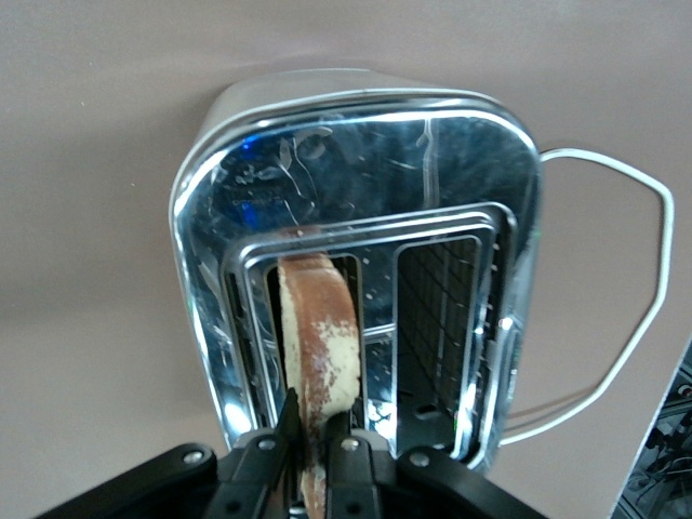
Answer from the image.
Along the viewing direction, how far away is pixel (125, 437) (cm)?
40.2 centimetres.
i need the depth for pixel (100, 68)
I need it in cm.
Maybe 26.5 centimetres.
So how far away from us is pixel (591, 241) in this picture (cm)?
Depth: 42.6 centimetres.
